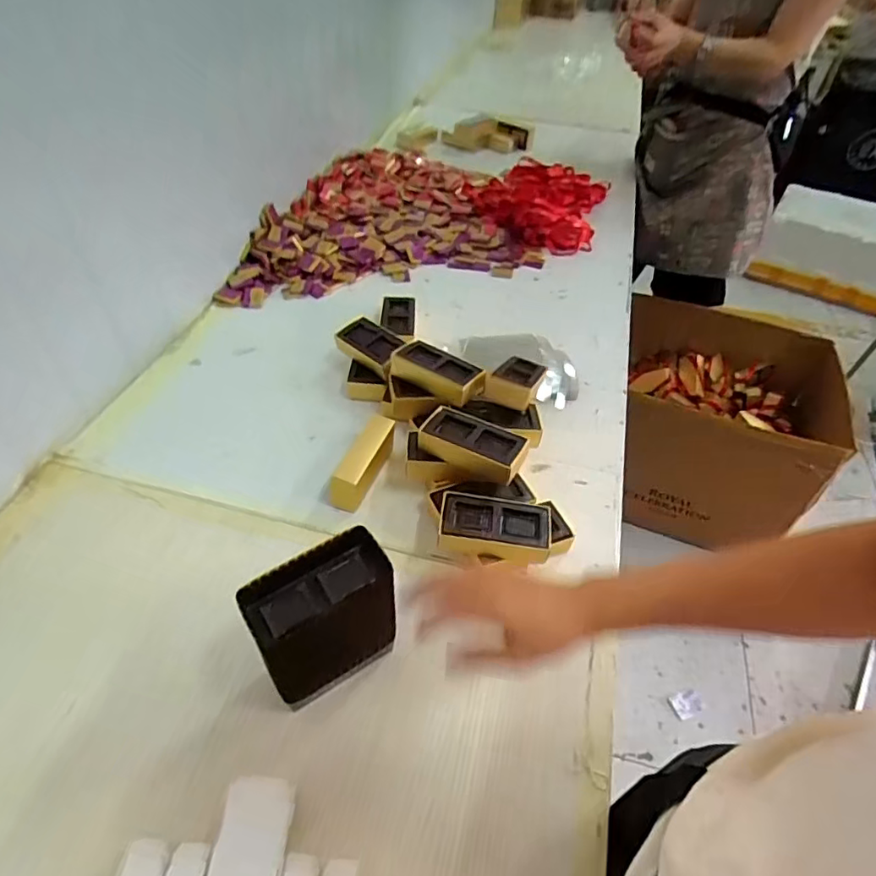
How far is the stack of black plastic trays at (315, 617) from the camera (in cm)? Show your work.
Edges: (258, 649), (394, 575)
True size ≈ 13.5 cm
Size in the image = √((394 - 258)² + (649 - 575)²) = 155 px
Focal length ≈ 570 px
Depth = focal length × true size / size in the image = 570 × 13.5 / 155 = 49.6 cm
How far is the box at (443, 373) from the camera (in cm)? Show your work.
Edges: (394, 352), (478, 393)
True size ≈ 12.1 cm
Size in the image = √((478 - 394)² + (393 - 352)²) = 93 px
Depth = focal length × true size / size in the image = 570 × 12.1 / 93 = 74.2 cm
